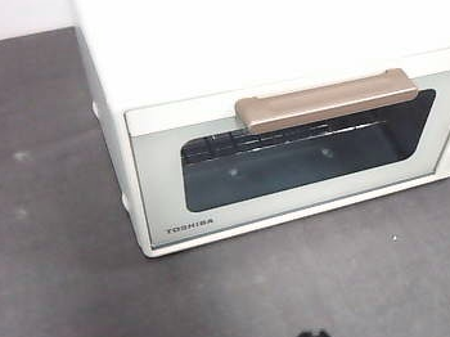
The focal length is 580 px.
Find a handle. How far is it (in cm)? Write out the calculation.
Position in the image: (313, 104)
Edge pixels: (239, 118), (414, 84)
Size in the image = sqrt((414 - 239)^2 + (118 - 84)^2) = 178 px
Actual size: about 13.4 cm
Distance from the camera = focal length * actual size / size in the image = 580 * 13.4 / 178 = 43.7 cm
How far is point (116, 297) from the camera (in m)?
0.519
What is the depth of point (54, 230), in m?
0.552
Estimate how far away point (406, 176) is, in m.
0.580
